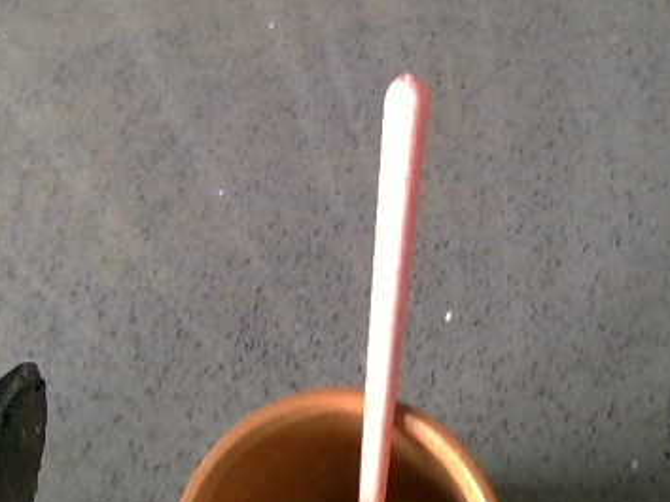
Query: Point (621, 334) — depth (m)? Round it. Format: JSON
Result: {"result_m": 0.32}
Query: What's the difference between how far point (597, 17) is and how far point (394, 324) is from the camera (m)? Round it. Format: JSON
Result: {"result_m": 0.23}
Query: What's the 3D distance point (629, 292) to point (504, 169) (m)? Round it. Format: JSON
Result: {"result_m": 0.08}
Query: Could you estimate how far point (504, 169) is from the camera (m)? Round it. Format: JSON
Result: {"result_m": 0.36}
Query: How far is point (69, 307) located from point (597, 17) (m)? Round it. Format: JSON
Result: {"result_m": 0.31}
